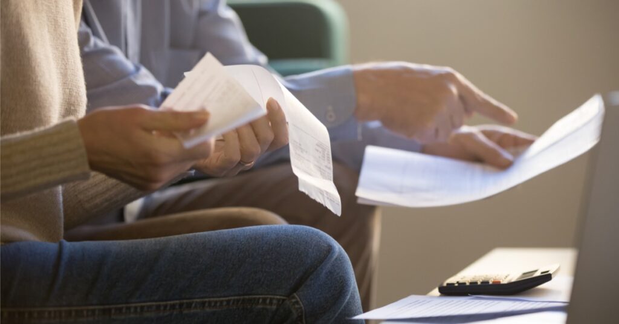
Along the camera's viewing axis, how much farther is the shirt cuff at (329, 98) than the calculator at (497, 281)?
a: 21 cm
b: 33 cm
b: 33 cm
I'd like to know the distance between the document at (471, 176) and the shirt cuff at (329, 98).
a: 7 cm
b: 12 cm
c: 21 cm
c: 21 cm
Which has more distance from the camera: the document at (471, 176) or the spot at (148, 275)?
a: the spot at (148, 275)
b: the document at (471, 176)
b: the document at (471, 176)
